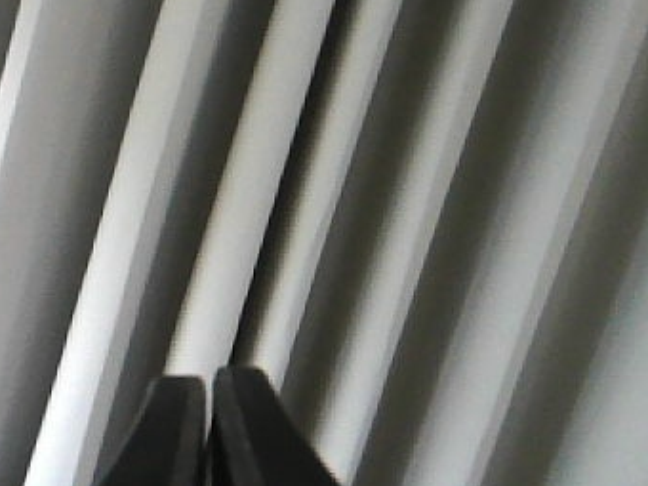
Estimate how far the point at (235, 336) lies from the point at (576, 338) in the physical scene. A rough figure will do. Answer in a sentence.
Measured point to point, the point at (576, 338) and the point at (235, 336) are 25 cm apart.
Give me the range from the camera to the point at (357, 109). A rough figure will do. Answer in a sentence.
The estimated depth of the point at (357, 109) from the camera is 64 cm.
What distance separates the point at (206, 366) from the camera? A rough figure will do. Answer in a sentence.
Looking through the camera, the point at (206, 366) is about 71 cm away.
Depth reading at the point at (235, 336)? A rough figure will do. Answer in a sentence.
The point at (235, 336) is at a depth of 71 cm.
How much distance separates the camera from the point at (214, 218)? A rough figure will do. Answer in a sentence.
The point at (214, 218) is at a depth of 69 cm.
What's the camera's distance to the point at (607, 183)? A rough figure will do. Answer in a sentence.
From where the picture was taken, the point at (607, 183) is about 69 cm away.
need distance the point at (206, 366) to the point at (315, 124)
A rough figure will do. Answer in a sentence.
Measured in 3D, the distance from the point at (206, 366) to the point at (315, 124) is 20 cm.
